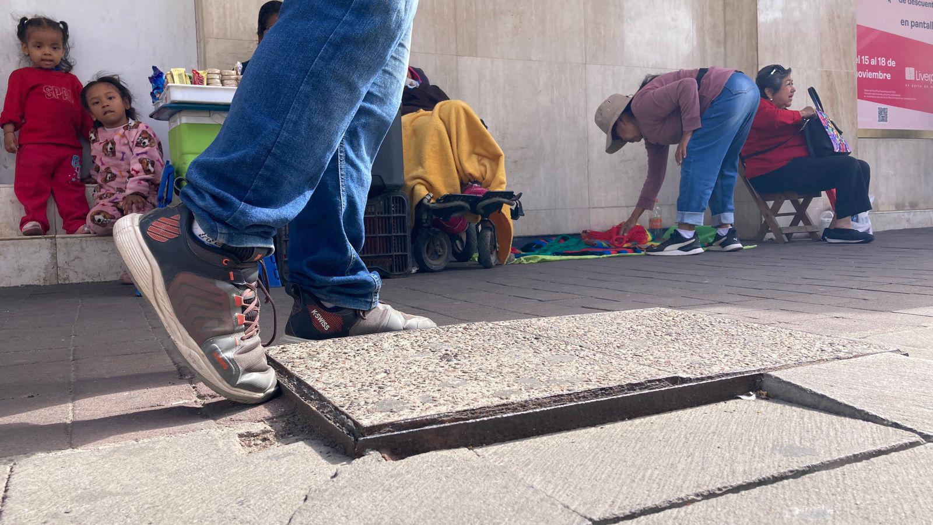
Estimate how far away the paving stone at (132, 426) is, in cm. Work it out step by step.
Edge pixels: (70, 434), (207, 415)
Real size: about 25.5 cm
Size in pixels = sqrt((207 - 70)^2 + (434 - 415)^2) = 138 px
Focal length: about 730 px
Depth = focal length * real size / size in pixels = 730 * 25.5 / 138 = 134.9 cm
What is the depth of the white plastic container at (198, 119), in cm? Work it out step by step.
Edge pixels: (169, 119), (225, 118)
Real size: about 30.5 cm
Size in pixels = sqrt((225 - 169)^2 + (119 - 118)^2) = 56 px
Depth = focal length * real size / size in pixels = 730 * 30.5 / 56 = 397.6 cm
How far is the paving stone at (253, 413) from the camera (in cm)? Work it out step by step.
Edge pixels: (206, 413), (292, 409)
Real size: about 17.1 cm
Size in pixels = sqrt((292 - 206)^2 + (413 - 409)^2) = 86 px
Depth = focal length * real size / size in pixels = 730 * 17.1 / 86 = 145.2 cm
